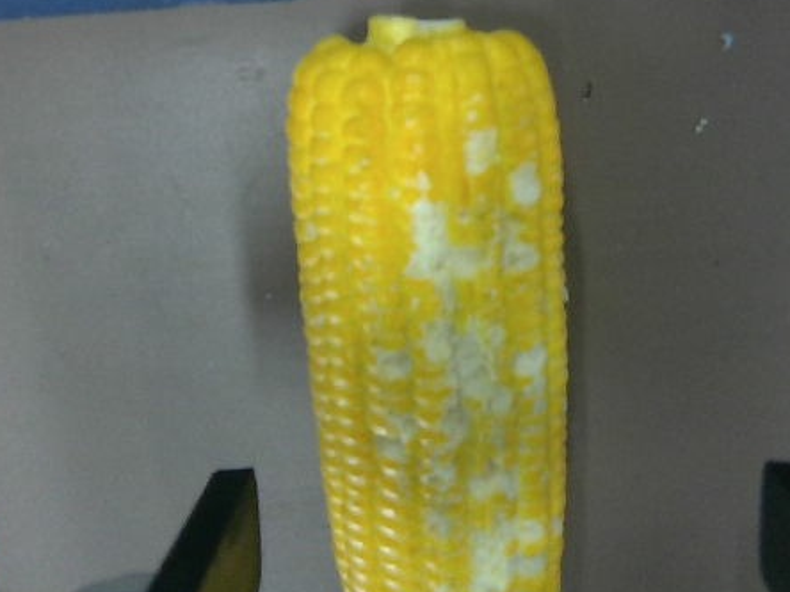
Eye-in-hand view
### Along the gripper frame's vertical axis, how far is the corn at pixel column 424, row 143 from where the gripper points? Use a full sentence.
In tool coordinates, the vertical delta from the gripper's pointing axis to the corn is 2.7 inches up.

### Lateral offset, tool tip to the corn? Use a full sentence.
To line the gripper up with the corn, it needs to move 0.6 inches to the left.

